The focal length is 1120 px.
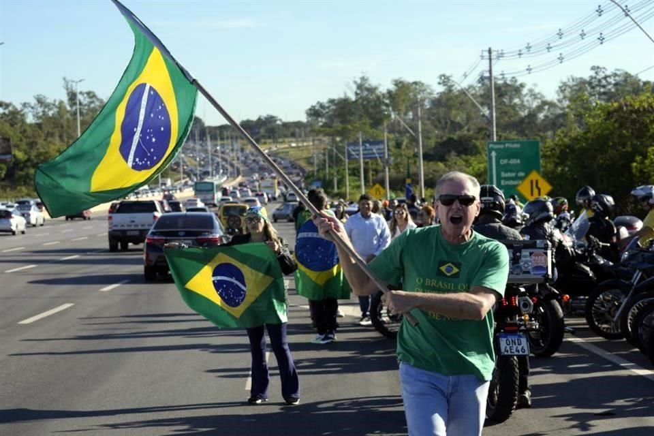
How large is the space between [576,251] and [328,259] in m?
3.61

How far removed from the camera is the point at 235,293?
10.0m

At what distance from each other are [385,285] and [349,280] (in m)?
0.24

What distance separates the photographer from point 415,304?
4961mm

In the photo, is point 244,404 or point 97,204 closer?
point 97,204

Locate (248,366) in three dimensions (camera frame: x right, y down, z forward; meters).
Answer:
(-0.84, 1.60, 12.12)

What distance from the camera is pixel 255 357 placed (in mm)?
9812

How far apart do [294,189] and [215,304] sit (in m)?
4.20

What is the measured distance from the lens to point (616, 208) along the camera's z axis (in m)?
35.9

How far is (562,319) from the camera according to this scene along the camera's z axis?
11.8 metres

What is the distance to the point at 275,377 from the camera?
451 inches

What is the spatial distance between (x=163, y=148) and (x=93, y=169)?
47 centimetres

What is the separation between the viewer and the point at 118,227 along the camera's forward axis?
3619 cm

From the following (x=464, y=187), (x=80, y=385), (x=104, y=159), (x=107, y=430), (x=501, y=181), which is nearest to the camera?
(x=464, y=187)

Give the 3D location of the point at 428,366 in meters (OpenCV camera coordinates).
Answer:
(0.47, 0.69, 5.23)

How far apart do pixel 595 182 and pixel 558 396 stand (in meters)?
29.5

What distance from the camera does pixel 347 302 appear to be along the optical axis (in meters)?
19.9

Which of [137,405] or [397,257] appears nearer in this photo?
[397,257]

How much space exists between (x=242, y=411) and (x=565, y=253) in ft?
21.7

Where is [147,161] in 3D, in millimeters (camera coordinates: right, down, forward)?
(-1148, -364, 7172)

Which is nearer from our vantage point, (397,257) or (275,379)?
(397,257)

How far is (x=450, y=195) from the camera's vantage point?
5.19 m

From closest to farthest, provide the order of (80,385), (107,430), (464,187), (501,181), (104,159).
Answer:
(464,187)
(104,159)
(107,430)
(80,385)
(501,181)
